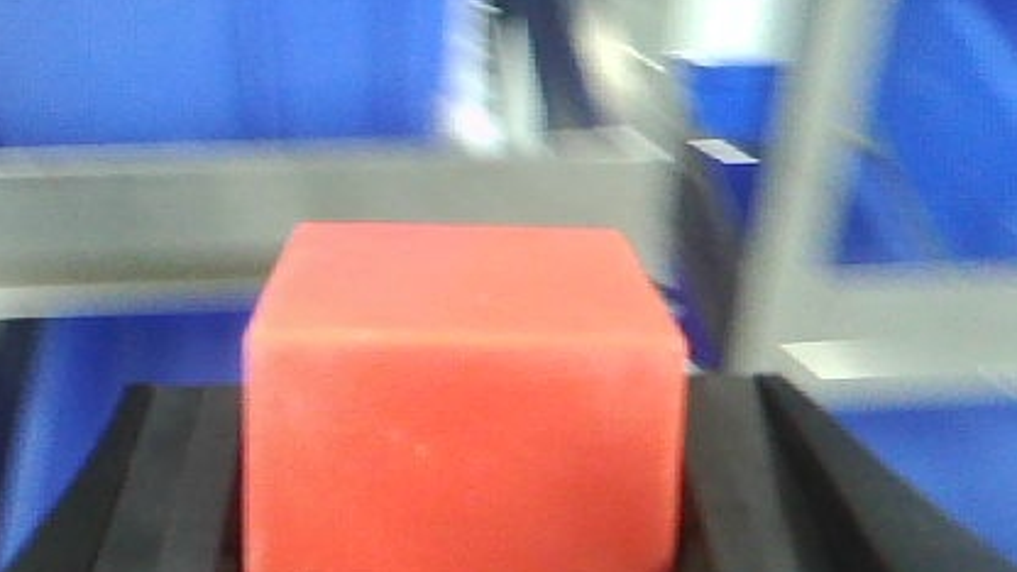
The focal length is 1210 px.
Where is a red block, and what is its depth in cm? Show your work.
Position in the image: (463, 397)
Endpoints: (245, 474), (678, 483)
Span in the image = √((678 - 245)² + (483 - 474)²) = 433 px
True span ≈ 3.5 cm
Depth = focal length · true span / span in the image = 1210 · 3.5 / 433 = 9.8 cm
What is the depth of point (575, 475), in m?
0.10
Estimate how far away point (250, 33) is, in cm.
56.1
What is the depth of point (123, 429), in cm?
10.5
